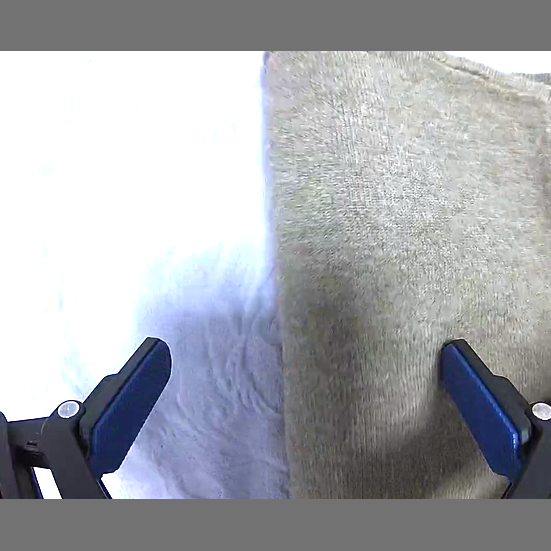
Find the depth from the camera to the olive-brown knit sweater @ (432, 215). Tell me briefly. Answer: Maybe 0.118 m.
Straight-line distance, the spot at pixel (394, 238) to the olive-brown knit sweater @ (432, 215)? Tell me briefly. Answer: ~0.020 m
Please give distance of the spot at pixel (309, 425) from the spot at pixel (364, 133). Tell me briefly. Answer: Best guess: 0.121 m.
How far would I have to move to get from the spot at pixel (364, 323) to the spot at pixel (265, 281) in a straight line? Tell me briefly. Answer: Straight line: 0.049 m.
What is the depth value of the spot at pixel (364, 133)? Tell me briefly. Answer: Maybe 0.122 m.
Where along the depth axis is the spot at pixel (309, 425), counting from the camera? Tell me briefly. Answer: About 0.117 m from the camera.
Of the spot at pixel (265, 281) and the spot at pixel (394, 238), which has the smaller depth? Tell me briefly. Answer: The nearer one is the spot at pixel (394, 238).
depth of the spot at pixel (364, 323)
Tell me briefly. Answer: Depth: 0.116 m.
